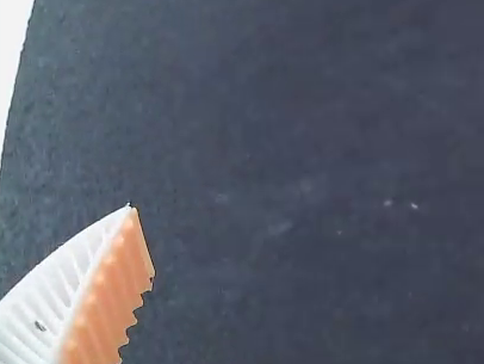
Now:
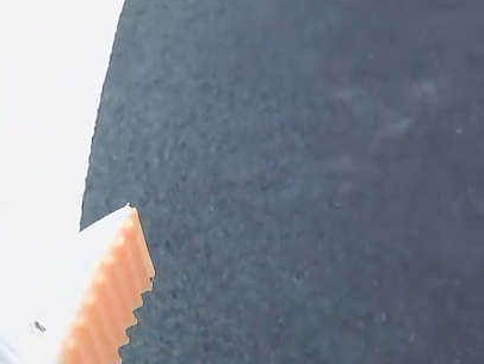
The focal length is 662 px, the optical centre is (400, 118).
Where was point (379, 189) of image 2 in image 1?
[262, 295]
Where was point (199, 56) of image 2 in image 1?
[83, 158]
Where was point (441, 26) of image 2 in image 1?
[318, 119]
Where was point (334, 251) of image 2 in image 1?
[223, 359]
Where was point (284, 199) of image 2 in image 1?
[171, 307]
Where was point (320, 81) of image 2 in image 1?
[198, 183]
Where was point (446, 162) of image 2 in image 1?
[327, 265]
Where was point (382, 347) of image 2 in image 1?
out of view
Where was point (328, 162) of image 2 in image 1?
[210, 269]
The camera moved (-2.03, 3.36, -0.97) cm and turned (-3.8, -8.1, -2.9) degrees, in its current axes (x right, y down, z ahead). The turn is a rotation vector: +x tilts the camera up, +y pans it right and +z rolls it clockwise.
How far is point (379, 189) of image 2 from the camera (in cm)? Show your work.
Match in image 1: (262, 295)
Lens distortion: too large to triangulate
Depth by eye ≈ 39.1 cm
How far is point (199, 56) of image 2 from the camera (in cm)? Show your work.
Match in image 1: (83, 158)
Lens distortion: too large to triangulate
Depth by eye ≈ 45.7 cm
